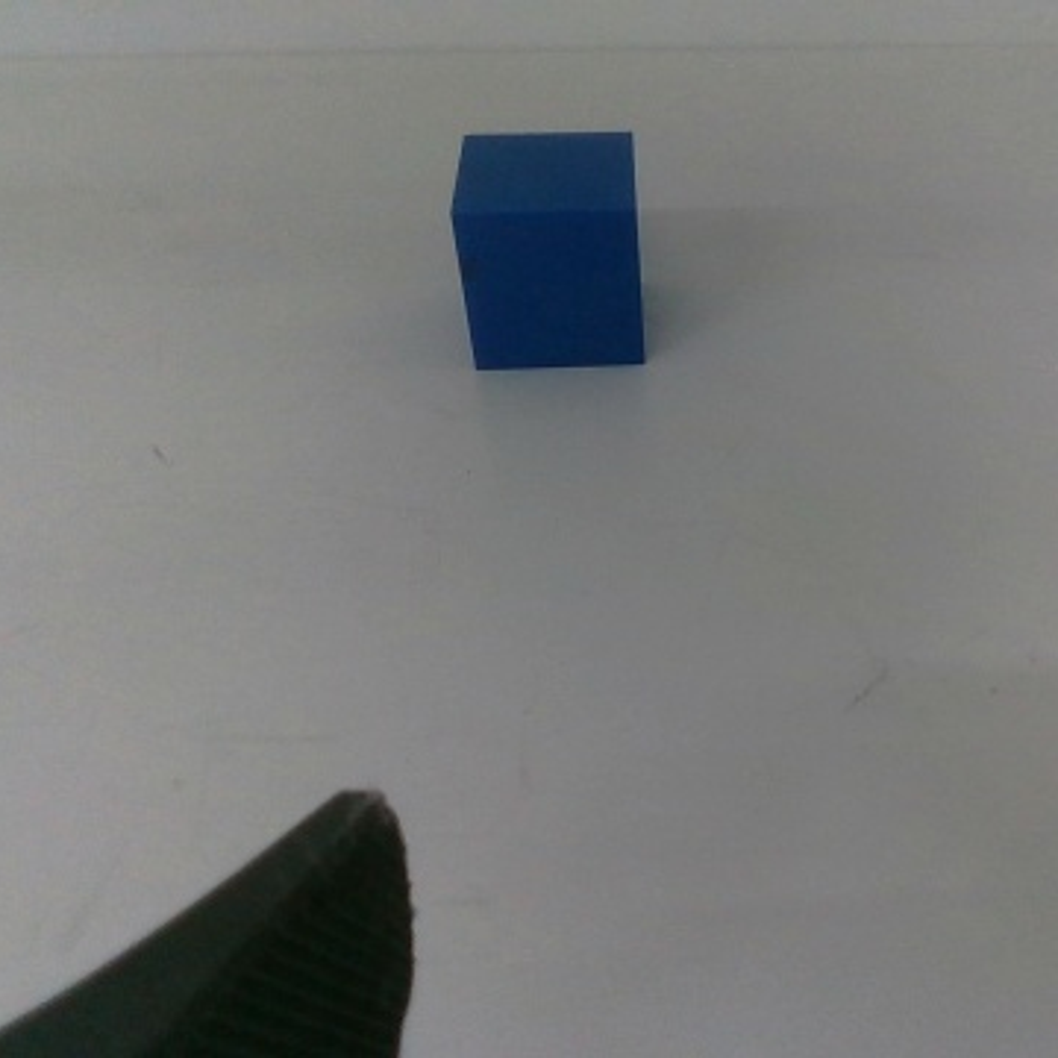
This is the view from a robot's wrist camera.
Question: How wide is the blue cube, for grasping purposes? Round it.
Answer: 5 cm or so.

